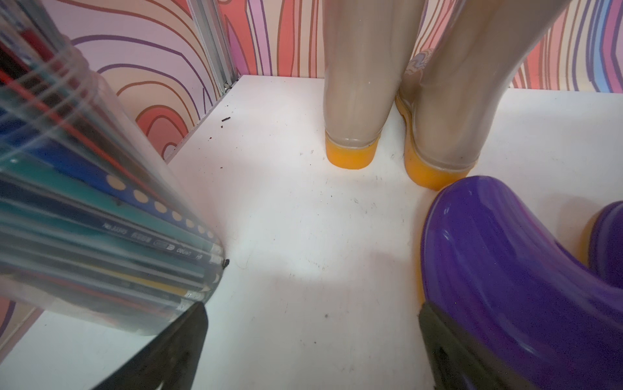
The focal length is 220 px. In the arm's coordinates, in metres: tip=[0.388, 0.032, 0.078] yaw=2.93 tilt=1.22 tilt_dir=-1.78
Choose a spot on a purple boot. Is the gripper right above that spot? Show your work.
Purple boot: at (506, 270)
Going straight down, the gripper lands at: (315, 348)
Gap right in the picture ~ 0.109 m
Gap up in the picture ~ 0.025 m
Picture right, in the arm's axes = (cos(yaw), sin(yaw)) = (cos(2.93), sin(2.93)) = (-0.978, 0.210)
Picture up, in the arm's axes = (-sin(yaw), cos(yaw)) = (-0.210, -0.978)
Move = gap right * picture right + gap up * picture up = 0.109 * (-0.978, 0.210) + 0.025 * (-0.210, -0.978) = (-0.112, -0.002) m
Target = tip + move = (0.388, 0.032) + (-0.112, -0.002) = (0.276, 0.030) m
Distance to move = sqrt((-0.112)**2 + (-0.002)**2) = 0.112 m
Lined up (within 0.02 m)? 0.112 >= 0.02, so no
